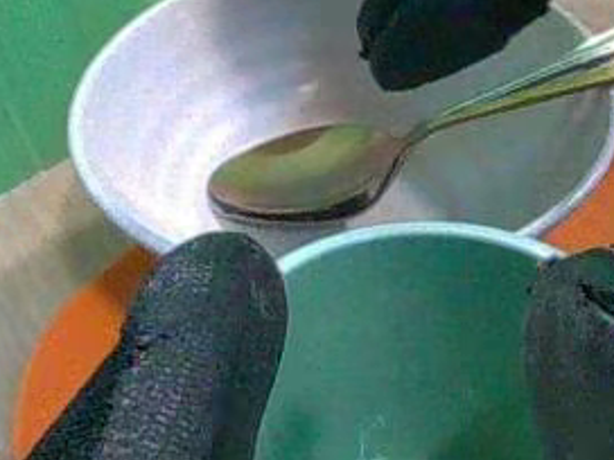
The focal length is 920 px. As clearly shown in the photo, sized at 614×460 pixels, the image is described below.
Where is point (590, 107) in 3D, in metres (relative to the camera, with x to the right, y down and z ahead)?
(0.083, -0.036, 0.268)

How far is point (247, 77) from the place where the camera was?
13.34 inches

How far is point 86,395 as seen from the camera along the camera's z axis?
70 mm

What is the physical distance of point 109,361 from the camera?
0.242ft

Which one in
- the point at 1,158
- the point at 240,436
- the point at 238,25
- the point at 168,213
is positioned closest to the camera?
the point at 240,436

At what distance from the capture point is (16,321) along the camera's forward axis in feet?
1.086

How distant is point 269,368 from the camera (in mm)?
88

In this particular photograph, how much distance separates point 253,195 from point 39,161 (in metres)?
0.130

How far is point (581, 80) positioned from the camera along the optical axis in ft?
0.843

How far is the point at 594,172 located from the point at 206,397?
0.624 feet

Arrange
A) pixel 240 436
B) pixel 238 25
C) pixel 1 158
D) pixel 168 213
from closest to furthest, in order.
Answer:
1. pixel 240 436
2. pixel 168 213
3. pixel 238 25
4. pixel 1 158

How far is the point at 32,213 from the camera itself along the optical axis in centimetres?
37.6

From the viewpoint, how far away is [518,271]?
194mm

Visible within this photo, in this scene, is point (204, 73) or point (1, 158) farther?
point (1, 158)

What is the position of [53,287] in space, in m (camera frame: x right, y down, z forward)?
(-0.094, 0.021, 0.341)

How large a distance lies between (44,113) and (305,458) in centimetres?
22.8

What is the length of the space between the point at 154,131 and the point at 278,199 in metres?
0.048

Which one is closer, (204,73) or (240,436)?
(240,436)

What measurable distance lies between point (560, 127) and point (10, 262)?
0.692 ft

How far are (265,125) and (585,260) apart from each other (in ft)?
0.843

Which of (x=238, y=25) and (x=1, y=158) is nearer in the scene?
(x=238, y=25)

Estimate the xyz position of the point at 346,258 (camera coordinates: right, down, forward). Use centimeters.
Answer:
(0.8, 0.6, 19.5)

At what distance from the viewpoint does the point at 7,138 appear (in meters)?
0.378
